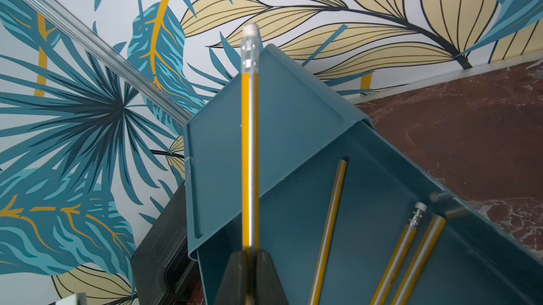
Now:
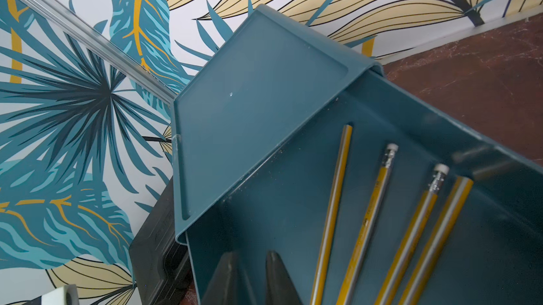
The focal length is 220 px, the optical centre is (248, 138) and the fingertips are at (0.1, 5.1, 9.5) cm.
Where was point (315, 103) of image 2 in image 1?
[314, 145]
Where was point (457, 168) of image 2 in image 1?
[433, 207]
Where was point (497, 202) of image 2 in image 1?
[464, 239]
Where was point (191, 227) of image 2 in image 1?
[203, 245]
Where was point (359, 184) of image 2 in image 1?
[351, 212]
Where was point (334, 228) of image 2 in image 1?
[328, 251]
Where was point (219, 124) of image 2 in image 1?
[230, 152]
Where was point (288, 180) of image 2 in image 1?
[289, 205]
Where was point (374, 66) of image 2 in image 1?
[364, 119]
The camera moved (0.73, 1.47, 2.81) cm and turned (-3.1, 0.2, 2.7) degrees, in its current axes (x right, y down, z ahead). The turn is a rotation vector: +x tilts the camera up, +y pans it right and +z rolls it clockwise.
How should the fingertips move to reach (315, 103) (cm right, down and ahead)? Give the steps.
Match in image 1: (314, 145)
Lens distortion: small, but non-square pixels can throw off triangulation
Depth ≈ 14.6 cm
Right of the camera = (x − centre x) × depth / focal length = (315 − 248) × 14.6 / 220 = 4.4 cm
Down from the camera = (y − centre y) × depth / focal length = (103 − 138) × 14.6 / 220 = -2.3 cm
From the fingertips = (right, down, depth) − fingertips = (4.4, -2.3, 14.6) − (0.1, 5.1, 9.5) = (4.3, -7.4, 5.1) cm
Would the fingertips close on that exact spot? no
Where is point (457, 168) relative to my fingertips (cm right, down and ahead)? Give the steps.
Match in image 1: (433, 207)
Lens distortion: small
With the camera's turn undone = (433, 207) rotated by (3.1, -0.2, -2.7) degrees = (432, 185)
Parallax in x = 432 − 457 = -25 px
Pixels from centre = 432 − 248 = 184 px
Depth = (focal length × move right − pixels from centre × move ahead) / parallax = (220 × 0.73 − 184 × 2.81) / (-25) = (160.6 − 517.04) / (-25) = -356.44 / (-25) = 14.3 cm
Right of the camera ≈ 13.7 cm
Down from the camera ≈ 1.8 cm
From the fingertips = (right, down, depth) − fingertips = (13.7, 1.8, 14.3) − (0.1, 5.1, 9.5) = (13.6, -3.3, 4.8) cm
Would the fingertips close on that exact spot? no
